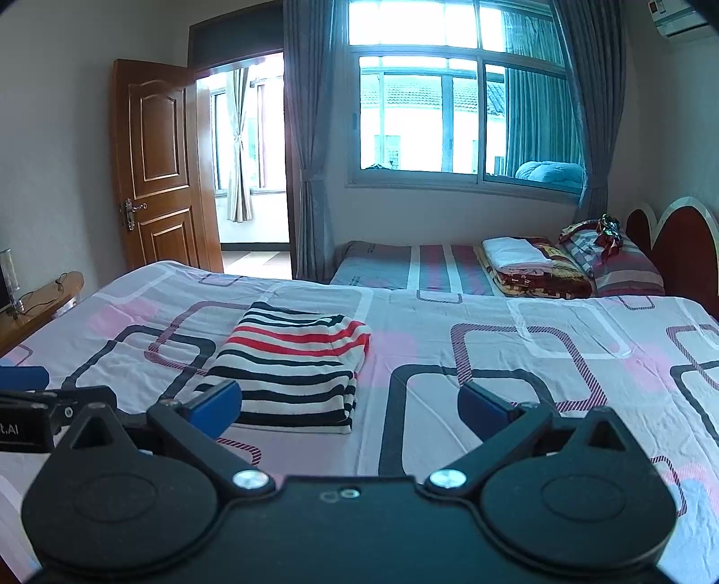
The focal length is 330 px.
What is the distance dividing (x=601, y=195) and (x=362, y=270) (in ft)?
5.731

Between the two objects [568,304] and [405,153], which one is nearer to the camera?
[568,304]

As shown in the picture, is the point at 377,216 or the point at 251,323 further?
the point at 377,216

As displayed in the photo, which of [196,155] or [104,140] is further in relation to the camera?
[196,155]

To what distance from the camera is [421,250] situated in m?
2.049

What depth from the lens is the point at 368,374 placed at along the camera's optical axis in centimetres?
52.8

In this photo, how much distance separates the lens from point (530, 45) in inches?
59.67

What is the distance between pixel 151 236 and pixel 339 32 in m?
1.819

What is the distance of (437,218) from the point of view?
209.9cm

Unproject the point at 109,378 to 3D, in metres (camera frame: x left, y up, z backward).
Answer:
(0.457, -0.132, -0.486)

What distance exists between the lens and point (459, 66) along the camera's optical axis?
174.8cm

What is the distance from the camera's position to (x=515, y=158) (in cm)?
295.7

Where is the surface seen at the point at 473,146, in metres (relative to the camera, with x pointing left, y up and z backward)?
(-0.786, 1.083, -1.970)

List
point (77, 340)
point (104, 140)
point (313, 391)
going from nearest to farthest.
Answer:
point (313, 391) < point (77, 340) < point (104, 140)

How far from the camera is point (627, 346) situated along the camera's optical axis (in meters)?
0.535

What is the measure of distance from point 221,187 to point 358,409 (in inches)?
162.67

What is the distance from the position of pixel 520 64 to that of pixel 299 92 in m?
1.472

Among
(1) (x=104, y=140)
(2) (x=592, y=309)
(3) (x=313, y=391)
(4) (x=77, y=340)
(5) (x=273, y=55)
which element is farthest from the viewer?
(5) (x=273, y=55)

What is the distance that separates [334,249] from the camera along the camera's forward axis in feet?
7.335

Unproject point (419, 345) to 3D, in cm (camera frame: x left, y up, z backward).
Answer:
(-11.5, -7.1, -60.1)

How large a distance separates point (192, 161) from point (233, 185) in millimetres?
1608

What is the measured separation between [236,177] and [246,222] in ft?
1.928

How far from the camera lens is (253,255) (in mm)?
3775
